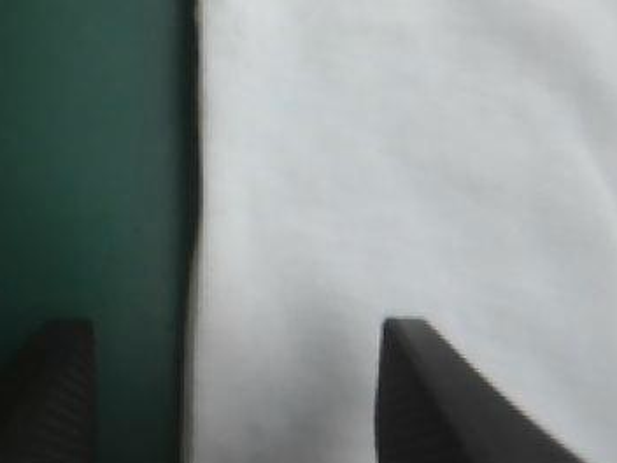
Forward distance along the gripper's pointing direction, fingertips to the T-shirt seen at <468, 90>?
4.4 centimeters.
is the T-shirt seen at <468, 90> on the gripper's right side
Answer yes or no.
Yes.
